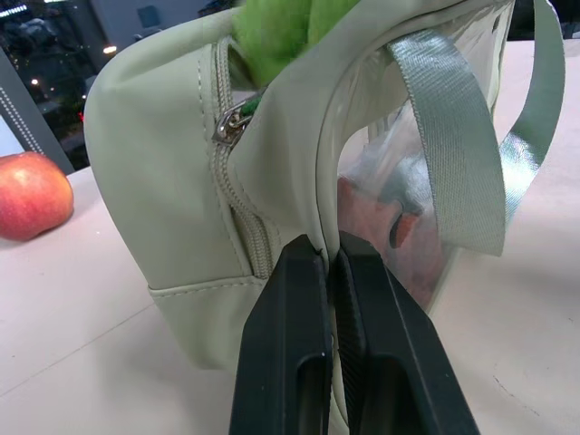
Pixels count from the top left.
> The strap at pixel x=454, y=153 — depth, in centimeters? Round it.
The strap at pixel x=454, y=153 sits about 8 cm away.
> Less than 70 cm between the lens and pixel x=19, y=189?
yes
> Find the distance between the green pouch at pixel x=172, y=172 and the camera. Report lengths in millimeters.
112 mm.
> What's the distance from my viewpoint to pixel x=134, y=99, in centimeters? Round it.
Estimated at 11 cm.
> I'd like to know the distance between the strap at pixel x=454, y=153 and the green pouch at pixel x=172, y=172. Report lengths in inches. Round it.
3 in
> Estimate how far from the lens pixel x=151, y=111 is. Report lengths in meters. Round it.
0.11 m or so.
